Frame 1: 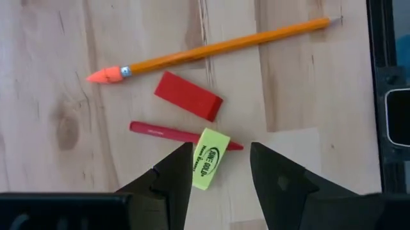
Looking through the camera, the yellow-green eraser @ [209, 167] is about 15.4 cm away.
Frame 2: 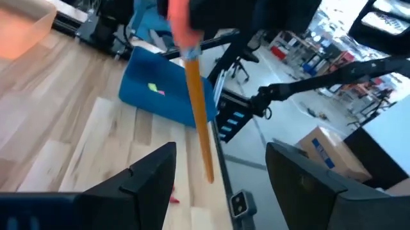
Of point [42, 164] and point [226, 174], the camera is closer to point [42, 164].
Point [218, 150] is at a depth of 57.4 cm.
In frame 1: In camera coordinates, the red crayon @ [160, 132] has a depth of 16.0 cm.
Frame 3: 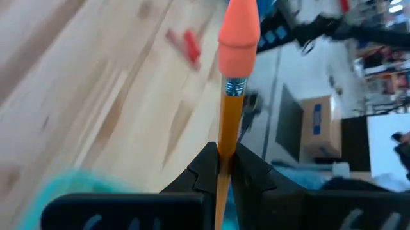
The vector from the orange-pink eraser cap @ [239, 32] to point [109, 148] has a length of 24.8 cm.
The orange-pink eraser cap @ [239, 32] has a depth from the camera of 6.6 cm.
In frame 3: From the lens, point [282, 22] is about 72.6 cm away.
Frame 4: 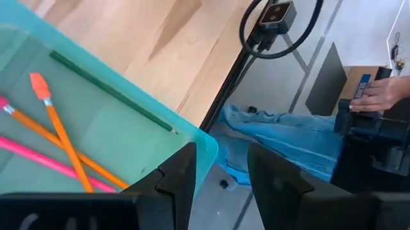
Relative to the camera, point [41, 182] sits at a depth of 21.9 cm.
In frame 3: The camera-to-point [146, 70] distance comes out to 31.4 cm.
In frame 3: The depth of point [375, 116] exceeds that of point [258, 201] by 288.1 cm.
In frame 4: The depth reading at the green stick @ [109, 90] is 24.3 cm.
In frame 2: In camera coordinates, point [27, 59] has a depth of 43.5 cm.
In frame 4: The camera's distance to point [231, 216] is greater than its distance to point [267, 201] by 158.7 cm.
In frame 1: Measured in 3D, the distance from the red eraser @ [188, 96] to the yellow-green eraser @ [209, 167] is 5.6 cm.
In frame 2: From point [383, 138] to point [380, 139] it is 3.8 cm.
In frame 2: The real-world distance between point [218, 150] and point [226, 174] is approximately 7.4 cm.
